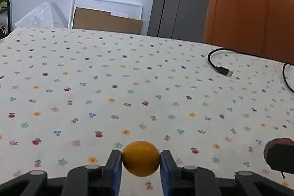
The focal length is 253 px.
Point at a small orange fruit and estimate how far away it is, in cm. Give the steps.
Location: (141, 158)
Edge pixels: (141, 140), (141, 177)
Apparent size = 177 - 140 = 37 px
Real size ~ 2.2 cm
Depth = focal length * real size / apparent size = 253 * 2.2 / 37 = 15.0 cm
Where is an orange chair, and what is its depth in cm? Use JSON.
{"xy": [263, 23], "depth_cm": 63.4}
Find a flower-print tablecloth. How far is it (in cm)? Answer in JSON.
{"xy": [94, 90], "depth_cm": 28.5}
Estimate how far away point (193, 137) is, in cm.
24.3
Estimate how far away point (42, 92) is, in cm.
26.4
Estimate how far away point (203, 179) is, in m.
0.097
